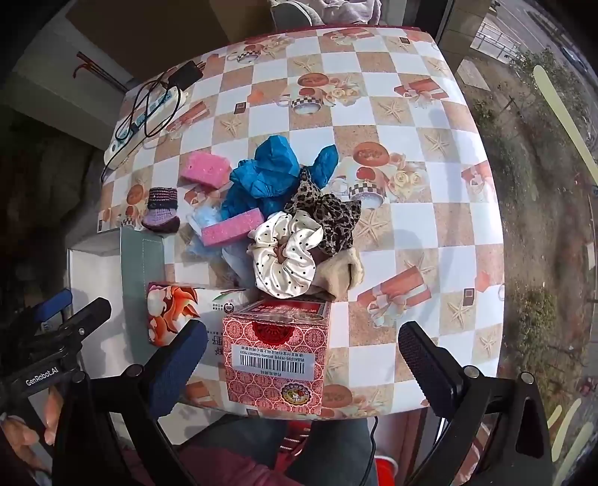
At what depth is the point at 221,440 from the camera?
342mm

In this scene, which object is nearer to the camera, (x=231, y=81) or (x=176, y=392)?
(x=176, y=392)

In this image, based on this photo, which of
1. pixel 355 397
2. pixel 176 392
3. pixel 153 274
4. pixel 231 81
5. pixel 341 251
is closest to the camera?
pixel 176 392

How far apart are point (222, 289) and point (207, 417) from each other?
107.7 cm

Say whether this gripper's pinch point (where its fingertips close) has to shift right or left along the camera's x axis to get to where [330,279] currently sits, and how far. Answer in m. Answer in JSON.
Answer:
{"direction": "right", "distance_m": 0.030}

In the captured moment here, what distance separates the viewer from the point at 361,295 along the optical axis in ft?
0.966

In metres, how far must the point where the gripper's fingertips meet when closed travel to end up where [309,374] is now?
0.052

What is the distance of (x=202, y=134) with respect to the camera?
0.337m

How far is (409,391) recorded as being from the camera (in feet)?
0.892

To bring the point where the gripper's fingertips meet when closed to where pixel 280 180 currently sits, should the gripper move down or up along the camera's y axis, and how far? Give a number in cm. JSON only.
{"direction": "up", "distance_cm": 11.7}

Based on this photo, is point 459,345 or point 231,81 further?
point 231,81

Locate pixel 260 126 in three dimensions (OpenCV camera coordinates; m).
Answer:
(-0.065, -0.205, 0.323)

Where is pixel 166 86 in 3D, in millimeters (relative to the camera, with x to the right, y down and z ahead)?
(-281, -352, 324)

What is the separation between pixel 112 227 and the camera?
362mm

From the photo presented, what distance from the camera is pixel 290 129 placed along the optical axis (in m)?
0.316

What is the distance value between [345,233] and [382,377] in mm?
212

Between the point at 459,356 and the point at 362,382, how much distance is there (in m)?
0.156

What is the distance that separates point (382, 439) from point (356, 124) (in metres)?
1.180

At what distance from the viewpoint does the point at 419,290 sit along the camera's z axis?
0.928 ft

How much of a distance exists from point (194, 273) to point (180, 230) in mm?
75

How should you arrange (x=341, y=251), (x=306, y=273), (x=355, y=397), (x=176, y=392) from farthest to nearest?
(x=355, y=397), (x=341, y=251), (x=306, y=273), (x=176, y=392)

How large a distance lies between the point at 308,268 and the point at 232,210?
5.09 inches

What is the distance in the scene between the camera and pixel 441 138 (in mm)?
282

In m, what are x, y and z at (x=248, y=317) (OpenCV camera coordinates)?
(-0.039, 0.046, 0.162)

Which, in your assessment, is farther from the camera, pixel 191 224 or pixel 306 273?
pixel 191 224

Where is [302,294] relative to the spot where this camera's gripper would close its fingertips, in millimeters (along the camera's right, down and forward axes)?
(1, 9, 133)

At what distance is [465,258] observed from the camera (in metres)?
0.272
